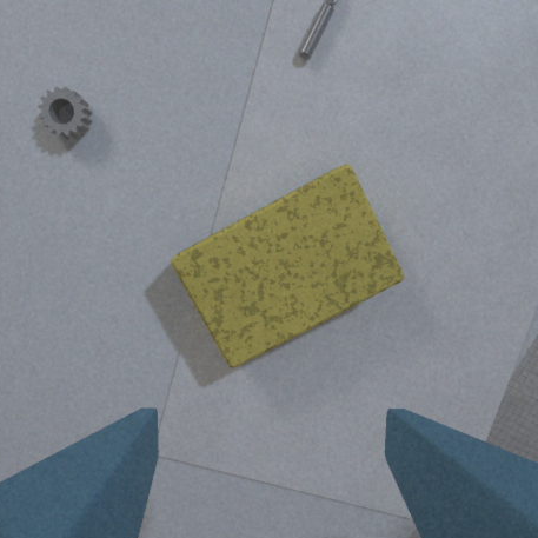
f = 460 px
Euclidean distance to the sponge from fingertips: 0.132 metres
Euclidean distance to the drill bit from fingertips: 0.229 metres
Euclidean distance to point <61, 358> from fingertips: 0.203 metres
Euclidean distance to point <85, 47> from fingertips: 0.248 metres
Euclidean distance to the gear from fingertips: 0.228 metres
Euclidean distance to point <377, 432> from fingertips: 0.195 metres
